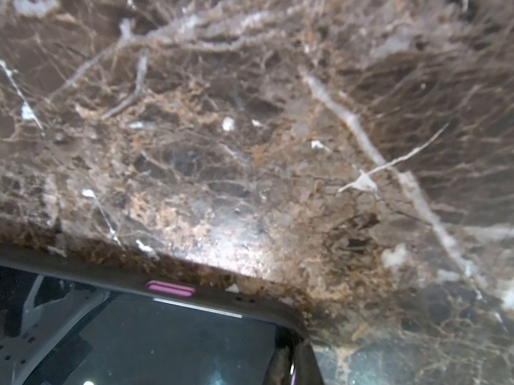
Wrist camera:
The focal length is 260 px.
If the camera were level and pointing due north, would the dark phone case seen at [100, 269] be toward the east or west?
west
Is the dark phone case seen at [100, 269]'s pixel x-coordinate greater than half the image width?
no
